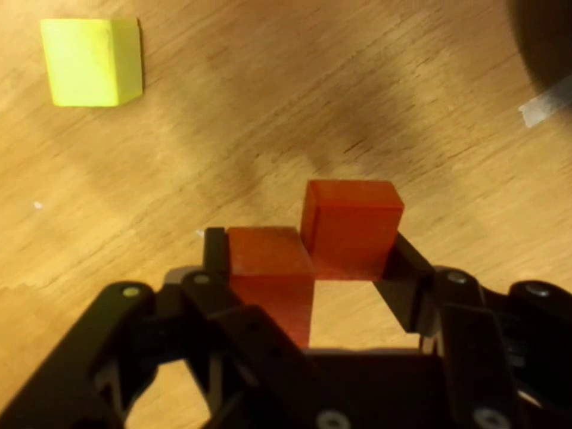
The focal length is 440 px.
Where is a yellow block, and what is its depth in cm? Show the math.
Location: (92, 46)
Edges: (46, 62), (140, 62)
Span in the image = 140 − 46 = 94 px
Actual span ≈ 4.0 cm
Depth = focal length × actual span ÷ span in the image = 440 × 4.0 ÷ 94 = 18.7 cm
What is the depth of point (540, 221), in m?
0.236
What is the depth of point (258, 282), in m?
0.141
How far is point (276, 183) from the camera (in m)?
0.229
